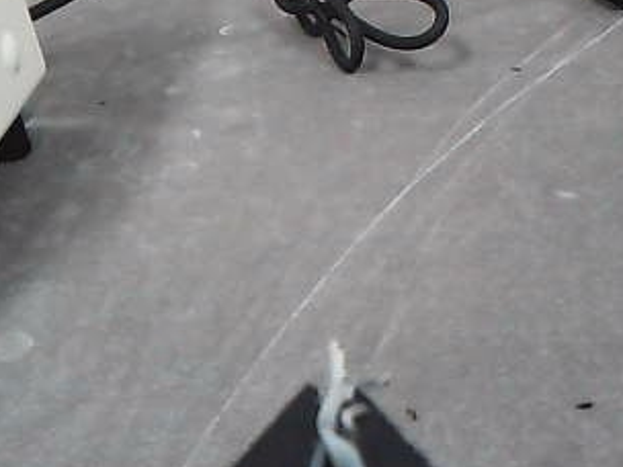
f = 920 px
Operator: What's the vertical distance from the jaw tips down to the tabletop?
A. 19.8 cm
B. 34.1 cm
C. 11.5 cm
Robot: C
